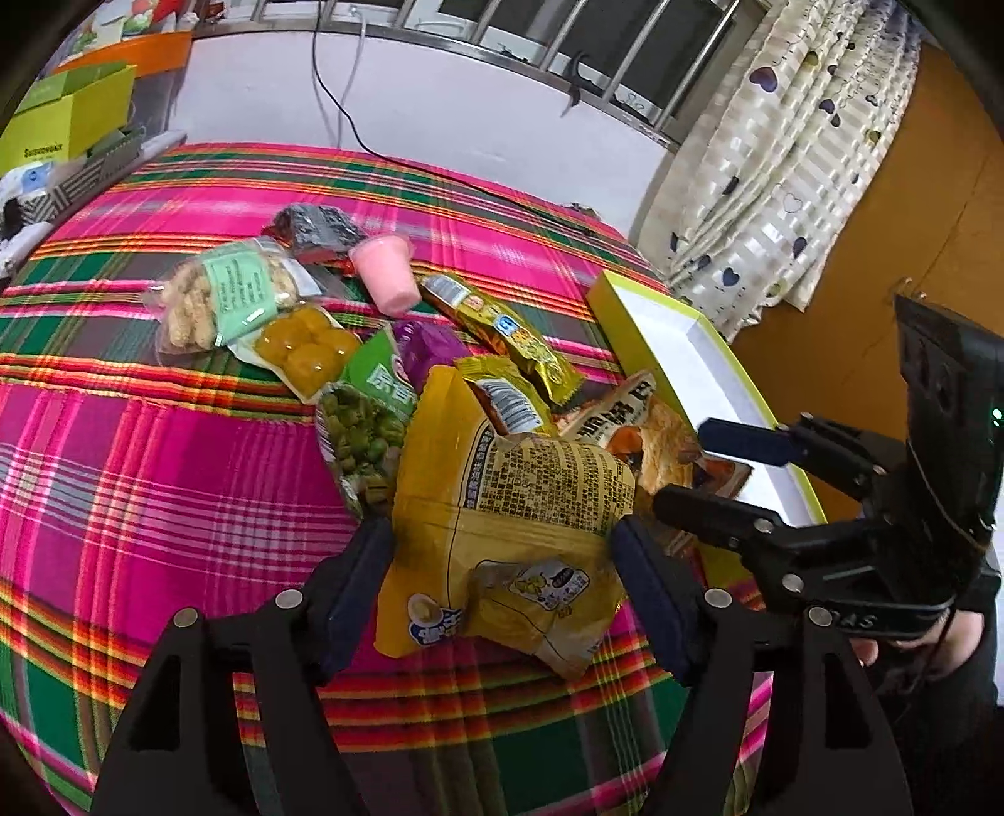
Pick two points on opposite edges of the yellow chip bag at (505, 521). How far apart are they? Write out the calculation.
True size ≈ 6.5 cm
Edge pixels: (392, 505), (606, 536)
Size in pixels = √((606 - 392)² + (536 - 505)²) = 216 px
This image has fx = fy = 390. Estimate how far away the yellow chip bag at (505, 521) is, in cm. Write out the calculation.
Depth = focal length · true size / size in pixels = 390 · 6.5 / 216 = 11.7 cm
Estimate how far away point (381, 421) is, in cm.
12.5
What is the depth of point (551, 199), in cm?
71.2
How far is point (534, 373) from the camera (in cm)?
22.4
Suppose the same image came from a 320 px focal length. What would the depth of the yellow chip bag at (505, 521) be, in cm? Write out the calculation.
Depth = focal length · true size / size in pixels = 320 · 6.5 / 216 = 9.6 cm
